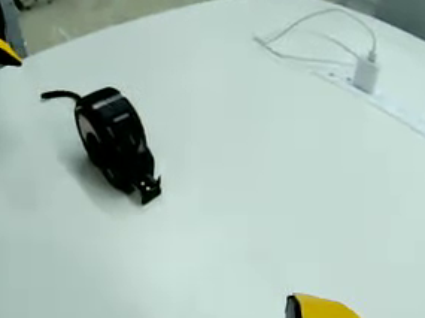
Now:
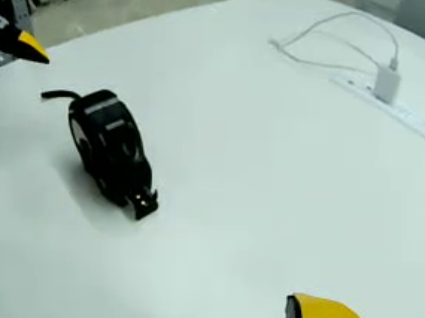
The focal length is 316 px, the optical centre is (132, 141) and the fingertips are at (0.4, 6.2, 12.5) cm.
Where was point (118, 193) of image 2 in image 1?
[125, 181]
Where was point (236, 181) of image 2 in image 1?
[230, 168]
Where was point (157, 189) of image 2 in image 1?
[159, 176]
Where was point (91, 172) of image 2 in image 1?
[98, 163]
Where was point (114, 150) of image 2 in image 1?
[121, 140]
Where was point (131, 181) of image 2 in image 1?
[136, 169]
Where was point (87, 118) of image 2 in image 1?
[95, 113]
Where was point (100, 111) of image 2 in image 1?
[107, 106]
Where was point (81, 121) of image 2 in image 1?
[89, 116]
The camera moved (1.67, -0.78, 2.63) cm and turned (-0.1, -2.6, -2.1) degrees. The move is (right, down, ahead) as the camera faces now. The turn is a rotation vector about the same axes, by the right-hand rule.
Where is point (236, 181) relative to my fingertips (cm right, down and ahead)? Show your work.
Match in image 1: (230, 168)
Lens distortion: small
With the camera's turn undone = (230, 168) rotated by (0.1, 2.6, 2.1) degrees = (245, 172)
Shift in x = 245 - 236 = 9 px, too small to triangulate
Depth by eye ≈ 27.9 cm
Right of the camera ≈ 9.5 cm
Down from the camera ≈ 3.7 cm
Offset = (right, down, depth) - fingertips = (9.5, 3.7, 27.9) - (0.4, 6.2, 12.5) = (9.1, -2.5, 15.4) cm
If I closed now, would that point be between the fingertips? no
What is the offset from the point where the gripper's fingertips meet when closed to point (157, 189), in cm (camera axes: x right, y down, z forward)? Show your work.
Match in image 1: (159, 176)
Lens distortion: small
With the camera's turn undone = (159, 176) rotated by (0.1, 2.6, 2.1) degrees = (172, 177)
Shift in x = 172 - 157 = 15 px
Pixels from centre = 172 - 132 = 40 px
Depth = (focal length × move right - pixels from centre × move ahead) / shift = (316 × 1.67 - 40 × 2.63) / 15 = (527.72 - 105.2) / 15 = 422.52 / 15 = 28.2 cm
Right of the camera = (x - centre x) × depth / focal length = (157 - 132) × 28.2 / 316 = 2.2 cm
Down from the camera = (y - centre y) × depth / focal length = (189 - 141) × 28.2 / 316 = 4.3 cm
Offset = (right, down, depth) - fingertips = (2.2, 4.3, 28.2) - (0.4, 6.2, 12.5) = (1.8, -1.9, 15.7) cm
If I closed now, would that point be between the fingertips? no
